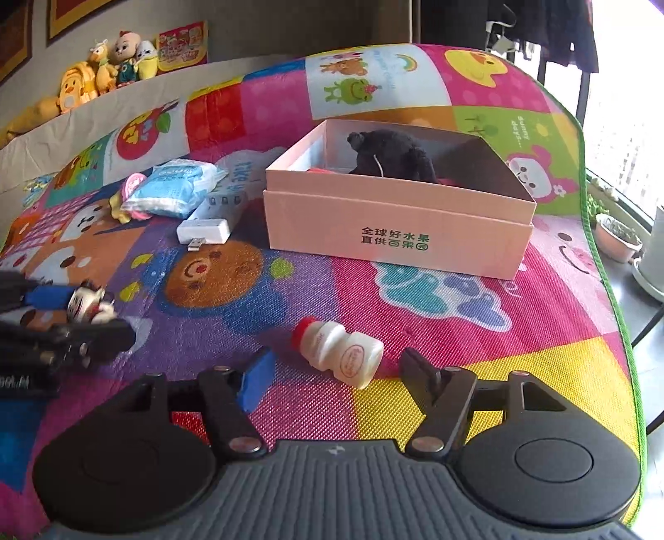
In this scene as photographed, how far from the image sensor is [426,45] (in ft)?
1.387

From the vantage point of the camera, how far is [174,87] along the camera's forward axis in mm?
859

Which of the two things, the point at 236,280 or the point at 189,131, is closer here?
the point at 236,280

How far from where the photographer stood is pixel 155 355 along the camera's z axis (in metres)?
0.165

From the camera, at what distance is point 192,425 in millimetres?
122

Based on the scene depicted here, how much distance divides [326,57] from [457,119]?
241 mm

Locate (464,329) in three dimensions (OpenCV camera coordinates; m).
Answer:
(0.081, 0.031, 0.182)

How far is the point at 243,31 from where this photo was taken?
0.893 metres

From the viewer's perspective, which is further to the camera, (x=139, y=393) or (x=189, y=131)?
(x=189, y=131)

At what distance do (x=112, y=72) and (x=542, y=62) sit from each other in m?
3.314

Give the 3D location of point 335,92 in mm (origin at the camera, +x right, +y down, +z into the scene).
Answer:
(0, -262, 378)

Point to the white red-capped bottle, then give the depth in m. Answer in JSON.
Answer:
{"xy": [338, 353], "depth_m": 0.144}

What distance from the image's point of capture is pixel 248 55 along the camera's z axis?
95.5cm

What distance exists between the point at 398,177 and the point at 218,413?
252 millimetres

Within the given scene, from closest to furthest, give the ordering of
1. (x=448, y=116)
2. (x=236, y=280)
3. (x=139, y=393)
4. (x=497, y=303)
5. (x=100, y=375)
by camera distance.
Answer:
(x=139, y=393) → (x=100, y=375) → (x=497, y=303) → (x=236, y=280) → (x=448, y=116)

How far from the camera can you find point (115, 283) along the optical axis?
8.53 inches

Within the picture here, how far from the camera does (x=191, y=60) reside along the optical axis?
0.936 m

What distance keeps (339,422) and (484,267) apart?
6.15 inches
